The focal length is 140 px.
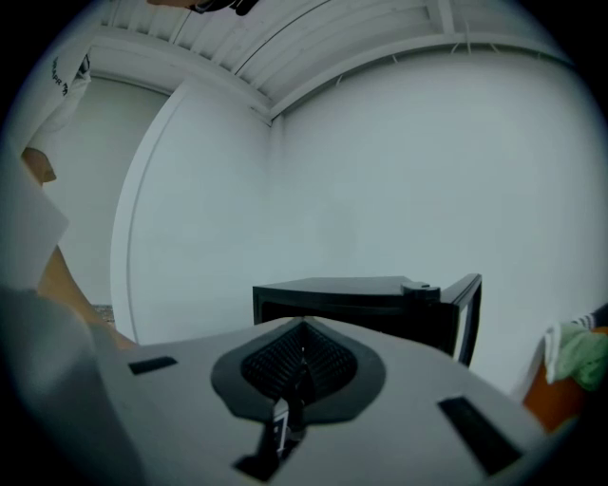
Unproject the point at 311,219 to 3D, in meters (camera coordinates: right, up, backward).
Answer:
(0.044, 0.158, -0.965)

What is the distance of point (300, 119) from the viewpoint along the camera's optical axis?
112.0cm

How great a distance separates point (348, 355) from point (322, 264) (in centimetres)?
84.4

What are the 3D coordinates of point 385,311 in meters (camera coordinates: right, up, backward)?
(0.131, -0.112, -0.203)

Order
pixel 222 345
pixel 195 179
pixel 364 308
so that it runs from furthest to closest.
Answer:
1. pixel 195 179
2. pixel 364 308
3. pixel 222 345

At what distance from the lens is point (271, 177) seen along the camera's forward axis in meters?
1.190

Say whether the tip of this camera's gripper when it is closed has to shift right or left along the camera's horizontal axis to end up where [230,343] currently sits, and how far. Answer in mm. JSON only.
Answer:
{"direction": "left", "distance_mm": 35}

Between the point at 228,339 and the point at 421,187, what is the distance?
0.910m

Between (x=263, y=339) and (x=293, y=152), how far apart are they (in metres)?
1.338

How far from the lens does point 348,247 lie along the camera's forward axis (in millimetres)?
818

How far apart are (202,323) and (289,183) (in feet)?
3.785

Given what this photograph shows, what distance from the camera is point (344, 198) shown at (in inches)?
33.33

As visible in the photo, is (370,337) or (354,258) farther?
(354,258)

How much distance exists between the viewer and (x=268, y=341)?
0.240 feet

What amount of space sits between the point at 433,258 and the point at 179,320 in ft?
4.534

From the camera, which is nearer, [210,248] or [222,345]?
[222,345]

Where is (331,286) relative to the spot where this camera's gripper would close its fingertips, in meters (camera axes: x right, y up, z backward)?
(0.071, -0.053, -0.232)

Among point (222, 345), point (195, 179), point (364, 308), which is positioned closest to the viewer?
point (222, 345)

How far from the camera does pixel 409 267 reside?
62.3 centimetres

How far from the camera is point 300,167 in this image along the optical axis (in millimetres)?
1053

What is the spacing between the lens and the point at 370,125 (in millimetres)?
755

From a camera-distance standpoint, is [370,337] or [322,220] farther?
[322,220]

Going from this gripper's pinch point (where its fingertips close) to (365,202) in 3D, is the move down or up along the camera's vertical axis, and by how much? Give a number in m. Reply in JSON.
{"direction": "up", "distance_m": 0.285}

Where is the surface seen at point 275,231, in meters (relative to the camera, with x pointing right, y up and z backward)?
(-0.227, 0.094, -1.119)

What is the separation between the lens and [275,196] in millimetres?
1144

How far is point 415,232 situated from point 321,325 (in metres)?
0.763

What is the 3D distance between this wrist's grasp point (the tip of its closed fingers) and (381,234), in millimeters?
747
